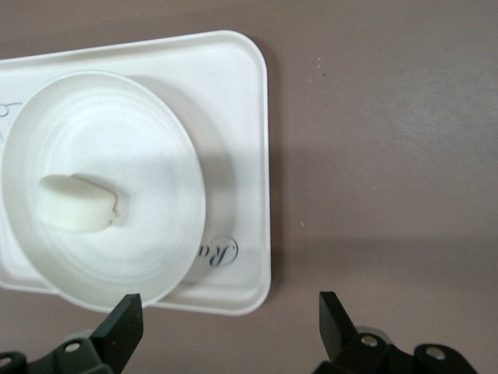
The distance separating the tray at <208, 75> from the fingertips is 6.5 in.
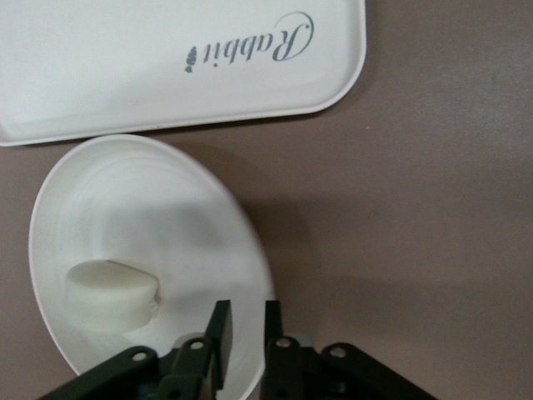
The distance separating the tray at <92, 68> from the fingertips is 8.3 in.
